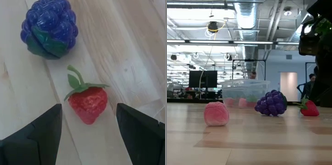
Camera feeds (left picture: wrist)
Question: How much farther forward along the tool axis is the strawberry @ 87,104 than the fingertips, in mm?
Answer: 6 mm.

